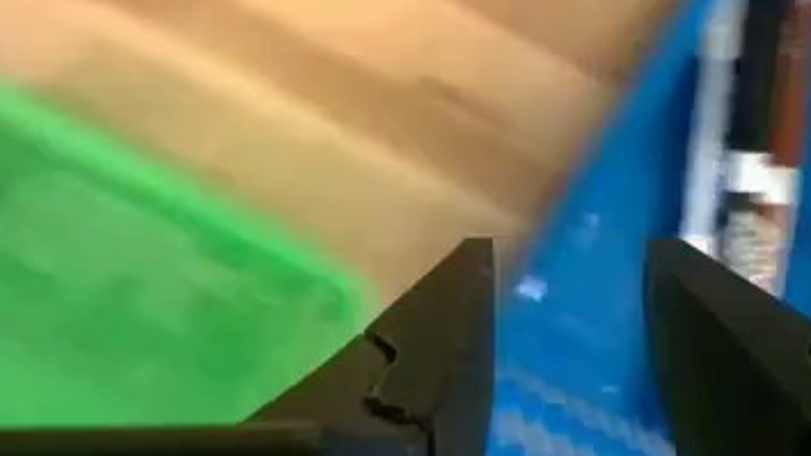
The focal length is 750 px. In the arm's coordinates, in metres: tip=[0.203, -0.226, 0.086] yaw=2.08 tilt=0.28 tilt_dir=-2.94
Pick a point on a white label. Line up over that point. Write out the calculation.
White label: pixel (750, 161)
Where the gripper would land: (515, 176)
Offset right in the picture ≈ 0.061 m
Offset up in the picture ≈ 0.005 m
Picture right, in the arm's axes = (cos(yaw), sin(yaw)) = (cos(2.08), sin(2.08)) = (-0.487, 0.873)
Picture up, in the arm's axes = (-sin(yaw), cos(yaw)) = (-0.873, -0.487)
Move = offset right · picture right + offset up · picture up = 0.061 · (-0.487, 0.873) + 0.005 · (-0.873, -0.487) = (-0.034, 0.051) m
Goal = tip + move = (0.203, -0.226) + (-0.034, 0.051) = (0.169, -0.175) m
Length of the move = √((-0.034)² + 0.051²) = 0.061 m
Lined up before the move (within 0.02 m)? 0.061 ≥ 0.02, so no
